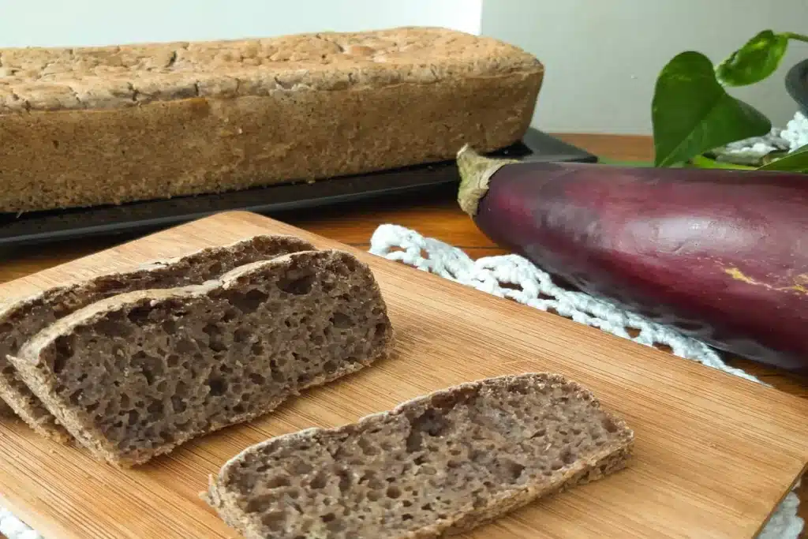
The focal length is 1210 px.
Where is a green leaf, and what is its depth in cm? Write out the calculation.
Location: (697, 111)
Endpoints: (653, 91), (764, 134)
Size in the image = √((764 - 653)² + (134 - 91)²) = 119 px
Actual size ≈ 4.6 cm
Distance = focal length × actual size / size in the image = 1210 × 4.6 / 119 = 46.8 cm
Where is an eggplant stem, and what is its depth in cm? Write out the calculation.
Location: (475, 177)
Endpoints: (465, 211), (481, 155)
Size in the image = √((481 - 465)² + (211 - 155)²) = 58 px
Actual size ≈ 2.3 cm
Distance = focal length × actual size / size in the image = 1210 × 2.3 / 58 = 48.0 cm
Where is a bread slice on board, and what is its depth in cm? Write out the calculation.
Location: (206, 350)
Endpoints: (38, 396), (383, 302)
Size in the image = √((383 - 38)² + (396 - 302)²) = 358 px
Actual size ≈ 10.3 cm
Distance = focal length × actual size / size in the image = 1210 × 10.3 / 358 = 34.8 cm
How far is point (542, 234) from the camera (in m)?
0.428
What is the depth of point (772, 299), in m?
0.363
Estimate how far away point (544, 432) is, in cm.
33.6
